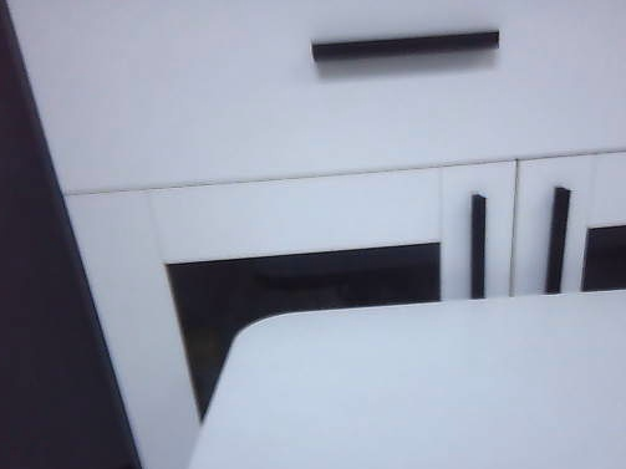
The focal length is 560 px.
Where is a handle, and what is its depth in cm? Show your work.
Location: (474, 41)
Endpoints: (313, 52), (498, 39)
Apparent size = √((498 - 313)² + (52 - 39)²) = 185 px
Physical size ≈ 14.7 cm
Distance = focal length · physical size / apparent size = 560 · 14.7 / 185 = 44.5 cm
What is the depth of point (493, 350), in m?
0.432
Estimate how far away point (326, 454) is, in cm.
33.5
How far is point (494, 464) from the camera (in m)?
0.319
